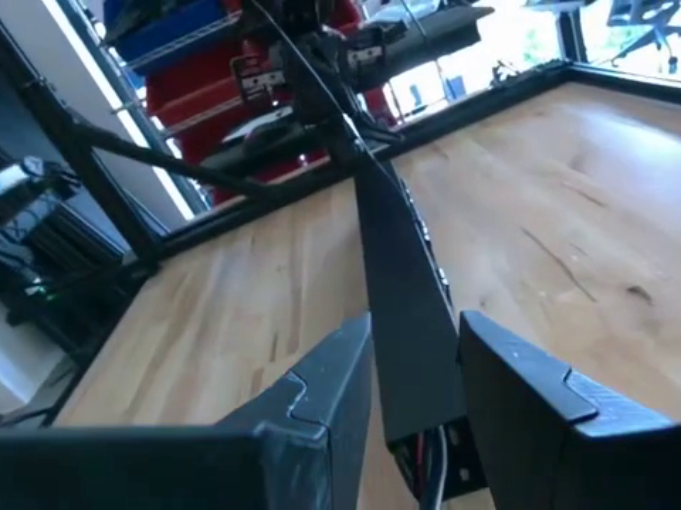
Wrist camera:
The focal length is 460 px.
Input: More than 27 inches between the camera and pixel [307, 65]?
(1) Yes
(2) No
Output: (2)
Input: Give me the depth of pixel [659, 174].
(1) 7.0 inches
(2) 14.2 inches
Output: (2)
Input: Which one is closer to the lens, pixel [457, 274] or pixel [3, 140], in this image?
(1) pixel [457, 274]
(2) pixel [3, 140]
Output: (1)
Input: Give the depth of pixel [193, 483] relative to the camera.
(1) 0.2 inches
(2) 0.4 inches
(3) 1.4 inches
(4) 0.8 inches
Output: (3)
Input: Which one is deeper in the image, pixel [193, 38] or pixel [610, 125]?
(1) pixel [610, 125]
(2) pixel [193, 38]
Output: (2)
Input: Work out how far pixel [3, 140] is from pixel [659, 174].
(1) 112.7 inches
(2) 210.8 inches
(3) 394.1 inches
Output: (1)
Input: How far is pixel [457, 274] to pixel [193, 483]?
(1) 13.9 inches
(2) 2.9 inches
(3) 1.4 inches
(4) 6.4 inches
Output: (1)
